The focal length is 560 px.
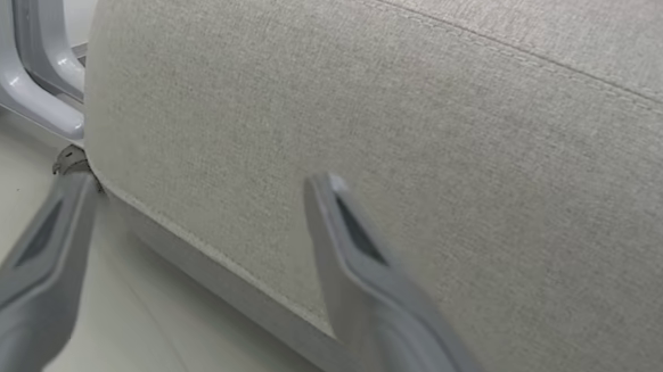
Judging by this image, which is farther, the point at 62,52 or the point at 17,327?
the point at 62,52

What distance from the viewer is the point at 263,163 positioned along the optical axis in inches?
14.00

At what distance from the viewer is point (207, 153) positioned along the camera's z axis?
0.376 m

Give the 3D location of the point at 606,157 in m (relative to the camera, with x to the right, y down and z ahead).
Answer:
(0.121, -0.014, 0.276)

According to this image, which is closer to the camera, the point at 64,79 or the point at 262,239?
the point at 262,239

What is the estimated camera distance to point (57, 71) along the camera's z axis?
2.151 feet

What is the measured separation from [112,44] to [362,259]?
1.195 ft

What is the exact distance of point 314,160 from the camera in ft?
1.100

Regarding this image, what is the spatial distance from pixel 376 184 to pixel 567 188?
0.092 metres

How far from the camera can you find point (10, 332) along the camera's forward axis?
6.6cm

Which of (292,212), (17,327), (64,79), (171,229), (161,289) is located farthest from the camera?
(64,79)

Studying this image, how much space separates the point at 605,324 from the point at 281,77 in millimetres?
205

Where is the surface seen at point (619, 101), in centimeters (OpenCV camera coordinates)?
(12.8, -3.9, 27.6)

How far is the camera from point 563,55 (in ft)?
0.938

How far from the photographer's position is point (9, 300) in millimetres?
70

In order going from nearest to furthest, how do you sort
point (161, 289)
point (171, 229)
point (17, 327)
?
point (17, 327) → point (171, 229) → point (161, 289)

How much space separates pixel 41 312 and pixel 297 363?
1.526 ft

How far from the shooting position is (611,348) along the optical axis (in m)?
0.301

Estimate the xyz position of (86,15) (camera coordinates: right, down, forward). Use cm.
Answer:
(-33.3, -23.6, 70.7)

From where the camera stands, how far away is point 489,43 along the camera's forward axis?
11.47 inches

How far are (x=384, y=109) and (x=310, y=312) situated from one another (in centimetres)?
16.3

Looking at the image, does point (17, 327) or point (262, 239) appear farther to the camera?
point (262, 239)

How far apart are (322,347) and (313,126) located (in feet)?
0.588
